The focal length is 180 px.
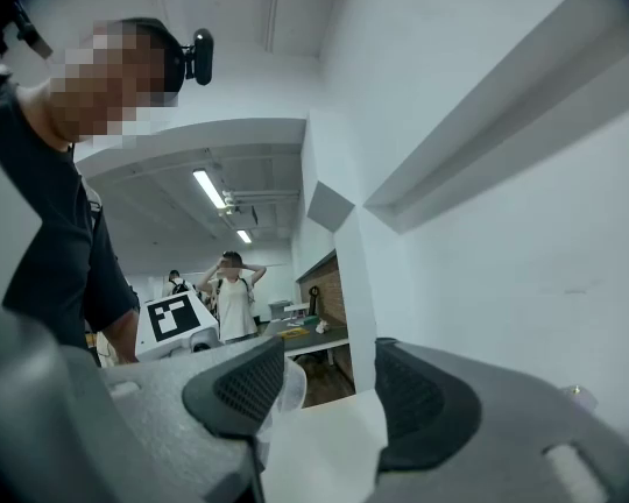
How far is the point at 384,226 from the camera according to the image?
2.427ft

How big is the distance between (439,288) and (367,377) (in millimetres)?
584

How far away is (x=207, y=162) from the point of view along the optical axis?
227.2cm

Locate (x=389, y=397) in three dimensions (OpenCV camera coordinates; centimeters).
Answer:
(3.6, 7.4, 6.9)

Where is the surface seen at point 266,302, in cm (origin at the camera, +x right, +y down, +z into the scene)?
(-143.4, 148.8, 503.5)

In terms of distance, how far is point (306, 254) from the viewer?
2.842 metres

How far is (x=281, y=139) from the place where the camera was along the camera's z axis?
1.082 metres

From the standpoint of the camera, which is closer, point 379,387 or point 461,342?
point 379,387

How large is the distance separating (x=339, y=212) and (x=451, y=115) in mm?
642

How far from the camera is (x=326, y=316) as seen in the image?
2.260 m

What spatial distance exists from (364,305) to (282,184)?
3.085m

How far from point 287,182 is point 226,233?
2.749 m

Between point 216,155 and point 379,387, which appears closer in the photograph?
point 379,387

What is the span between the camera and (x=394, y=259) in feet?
2.331

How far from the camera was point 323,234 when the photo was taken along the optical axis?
66.84 inches

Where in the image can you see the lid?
(285, 391)

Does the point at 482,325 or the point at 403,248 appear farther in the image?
the point at 403,248

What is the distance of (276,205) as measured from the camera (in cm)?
413.4
